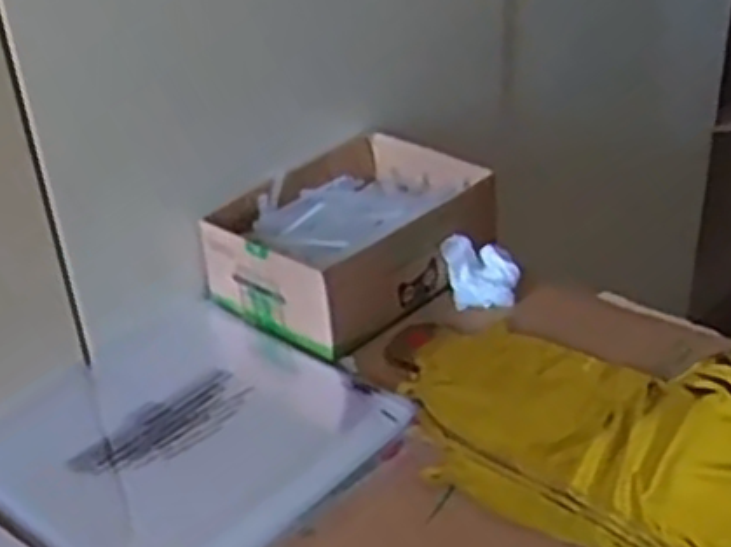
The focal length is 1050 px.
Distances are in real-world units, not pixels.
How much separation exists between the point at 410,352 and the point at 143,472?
19.4cm

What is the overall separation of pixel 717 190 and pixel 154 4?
3.230 ft

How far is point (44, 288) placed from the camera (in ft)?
2.21

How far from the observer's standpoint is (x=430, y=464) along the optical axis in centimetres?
62.1

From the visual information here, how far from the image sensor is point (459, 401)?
26.27 inches

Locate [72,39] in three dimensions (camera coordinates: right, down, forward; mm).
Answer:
(-231, -185, 848)

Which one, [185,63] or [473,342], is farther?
[185,63]

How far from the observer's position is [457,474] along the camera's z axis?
0.61 m

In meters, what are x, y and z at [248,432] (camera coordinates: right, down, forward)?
(-0.073, 0.100, 0.659)

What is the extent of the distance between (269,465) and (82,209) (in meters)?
0.34

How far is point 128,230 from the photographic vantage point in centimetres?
89.4

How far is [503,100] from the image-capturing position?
101.7 centimetres

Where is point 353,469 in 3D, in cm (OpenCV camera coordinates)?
(-0.7, 11.7, 62.7)

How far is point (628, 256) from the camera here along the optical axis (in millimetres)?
1454

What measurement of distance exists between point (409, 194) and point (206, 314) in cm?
18.6

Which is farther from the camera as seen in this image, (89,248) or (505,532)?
(89,248)

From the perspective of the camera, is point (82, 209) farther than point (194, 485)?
Yes

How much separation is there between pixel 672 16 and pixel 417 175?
818 mm

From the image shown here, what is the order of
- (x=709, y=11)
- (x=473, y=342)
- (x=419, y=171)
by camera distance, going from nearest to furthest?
(x=473, y=342), (x=419, y=171), (x=709, y=11)

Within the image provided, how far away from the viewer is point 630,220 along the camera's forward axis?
1.46 meters

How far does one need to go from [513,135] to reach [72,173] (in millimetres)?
449

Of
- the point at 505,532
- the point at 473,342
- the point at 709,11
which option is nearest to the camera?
the point at 505,532

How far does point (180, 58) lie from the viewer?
2.883ft
